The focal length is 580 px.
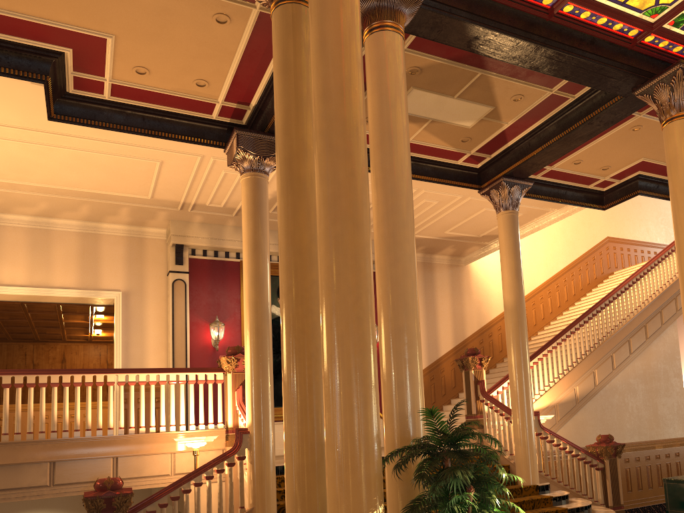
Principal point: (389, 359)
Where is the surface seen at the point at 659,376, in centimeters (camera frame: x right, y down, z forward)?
(601, 36, 1282)

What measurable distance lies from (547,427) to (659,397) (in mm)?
3347

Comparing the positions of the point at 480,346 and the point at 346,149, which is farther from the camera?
the point at 480,346

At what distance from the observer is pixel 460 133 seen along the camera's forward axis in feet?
28.1

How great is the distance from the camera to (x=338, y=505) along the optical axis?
11.2ft

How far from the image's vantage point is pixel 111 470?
25.0 feet

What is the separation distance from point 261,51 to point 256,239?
2.17 m

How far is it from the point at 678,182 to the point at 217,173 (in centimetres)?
691

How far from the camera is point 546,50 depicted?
626cm

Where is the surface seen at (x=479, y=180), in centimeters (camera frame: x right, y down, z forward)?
(151, -305, 988)

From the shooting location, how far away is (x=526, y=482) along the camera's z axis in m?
9.08

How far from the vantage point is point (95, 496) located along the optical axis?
6.25m

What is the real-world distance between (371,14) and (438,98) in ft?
9.09

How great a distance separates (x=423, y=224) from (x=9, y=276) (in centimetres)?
808

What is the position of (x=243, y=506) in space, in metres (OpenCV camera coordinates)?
(-1.75, 1.80, 7.13)

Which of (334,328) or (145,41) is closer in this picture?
(334,328)

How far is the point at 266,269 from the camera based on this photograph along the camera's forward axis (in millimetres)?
7539

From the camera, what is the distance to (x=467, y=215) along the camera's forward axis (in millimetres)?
12285

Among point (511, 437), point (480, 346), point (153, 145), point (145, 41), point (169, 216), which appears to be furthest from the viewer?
point (480, 346)

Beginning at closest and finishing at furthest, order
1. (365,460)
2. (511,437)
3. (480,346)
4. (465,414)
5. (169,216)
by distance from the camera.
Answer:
(365,460)
(511,437)
(465,414)
(169,216)
(480,346)

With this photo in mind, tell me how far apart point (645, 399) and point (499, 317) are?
4.58 metres

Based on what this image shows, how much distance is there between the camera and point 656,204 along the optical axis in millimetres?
19468

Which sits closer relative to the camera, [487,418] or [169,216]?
[487,418]
